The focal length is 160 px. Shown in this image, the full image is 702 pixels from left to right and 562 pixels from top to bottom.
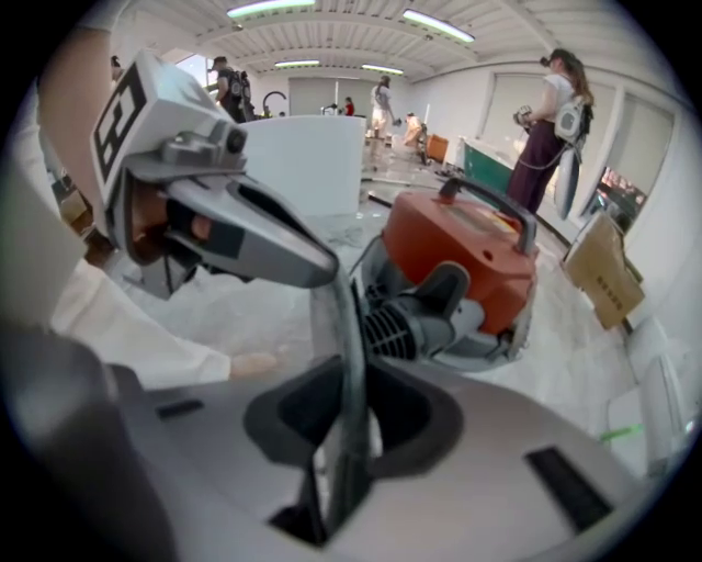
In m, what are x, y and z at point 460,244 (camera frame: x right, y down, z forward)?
(0.087, -0.027, 0.123)

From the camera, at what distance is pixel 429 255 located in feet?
0.48

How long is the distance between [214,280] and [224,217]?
2.486 feet

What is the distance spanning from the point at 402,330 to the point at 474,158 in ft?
8.53

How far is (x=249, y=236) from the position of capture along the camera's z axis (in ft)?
0.29

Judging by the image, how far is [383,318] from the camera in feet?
0.41

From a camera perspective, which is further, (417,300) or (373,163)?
(373,163)

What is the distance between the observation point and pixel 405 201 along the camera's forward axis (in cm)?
17.2

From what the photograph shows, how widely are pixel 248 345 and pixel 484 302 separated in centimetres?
59.5

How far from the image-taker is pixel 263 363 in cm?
39.1

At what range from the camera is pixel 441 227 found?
0.442ft

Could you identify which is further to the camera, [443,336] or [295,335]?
[295,335]

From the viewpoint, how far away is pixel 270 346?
0.46 metres

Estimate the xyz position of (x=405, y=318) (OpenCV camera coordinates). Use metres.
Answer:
(0.037, 0.032, 0.119)

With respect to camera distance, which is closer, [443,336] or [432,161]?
[443,336]

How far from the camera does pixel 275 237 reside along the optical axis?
0.313ft

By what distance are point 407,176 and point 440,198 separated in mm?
2201
